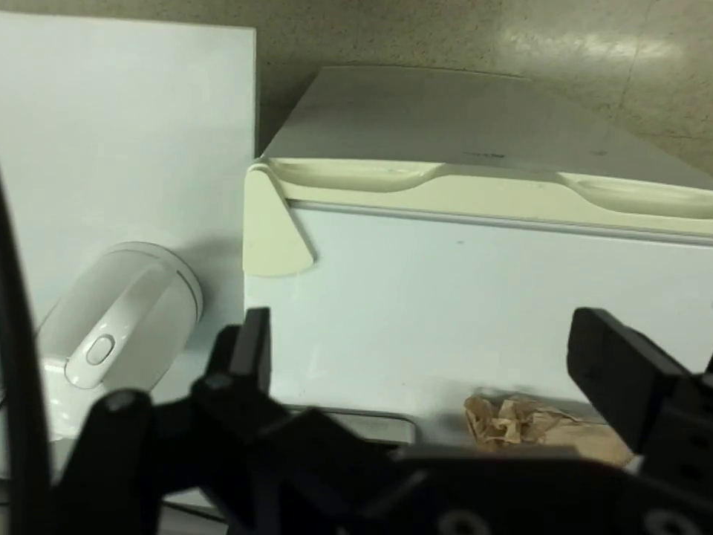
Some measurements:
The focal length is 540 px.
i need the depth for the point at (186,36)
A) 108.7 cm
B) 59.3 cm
B)
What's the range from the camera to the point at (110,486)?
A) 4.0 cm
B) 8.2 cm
B)
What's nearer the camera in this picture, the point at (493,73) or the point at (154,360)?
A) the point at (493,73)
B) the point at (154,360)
B)
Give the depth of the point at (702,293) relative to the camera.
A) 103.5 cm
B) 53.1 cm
B)
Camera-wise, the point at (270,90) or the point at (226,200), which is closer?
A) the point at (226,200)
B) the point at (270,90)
A)
